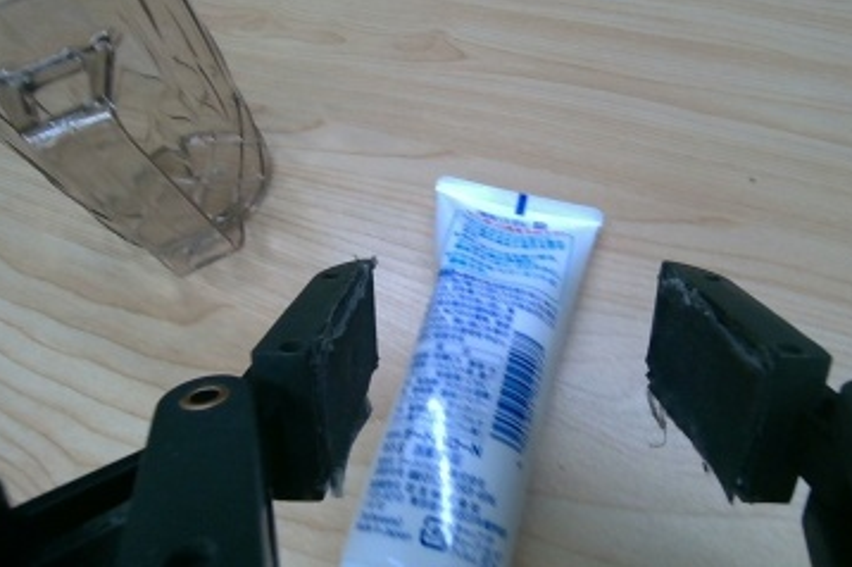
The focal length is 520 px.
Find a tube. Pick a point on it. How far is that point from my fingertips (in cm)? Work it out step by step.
Where the fingertips would meet: pixel (513, 320), depth: about 11.2 cm
Tube: pixel (477, 375), depth: about 13.4 cm
Forward = object depth - fingertip depth = 13.4 - 11.2 = 2.2 cm
Right of the fingertips: about -0.8 cm
Down from the fingertips: about 1.6 cm
Straight-line distance = sqrt(forward^2 + right^2 + down^2) = sqrt(2.2^2 + (-0.8)^2 + 1.6^2) = 2.8 cm
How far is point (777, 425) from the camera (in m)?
0.071
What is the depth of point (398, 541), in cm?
11.0
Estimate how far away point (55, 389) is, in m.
0.180
